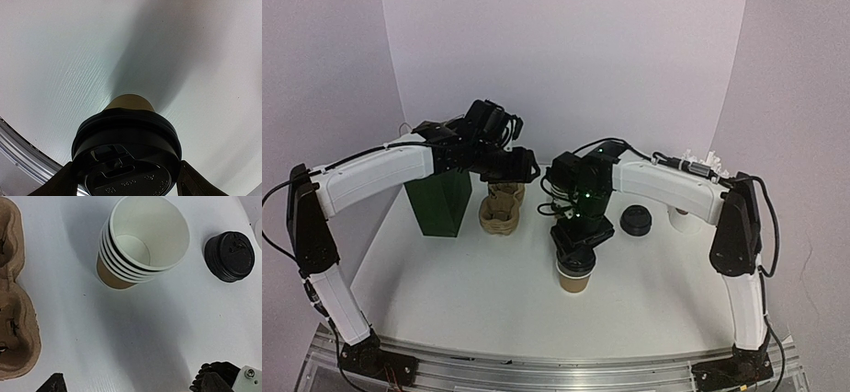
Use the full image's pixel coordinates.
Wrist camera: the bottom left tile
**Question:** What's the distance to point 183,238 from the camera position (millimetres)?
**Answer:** Around 255 mm.

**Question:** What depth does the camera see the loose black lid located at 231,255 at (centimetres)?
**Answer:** It's 39.4 cm away.

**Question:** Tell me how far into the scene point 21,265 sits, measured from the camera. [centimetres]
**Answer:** Its depth is about 26.9 cm.

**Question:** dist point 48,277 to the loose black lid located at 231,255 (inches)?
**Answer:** It's about 11.8 in.

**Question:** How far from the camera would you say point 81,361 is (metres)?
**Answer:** Around 0.324 m.

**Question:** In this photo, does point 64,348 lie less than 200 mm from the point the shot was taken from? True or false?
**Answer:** False.

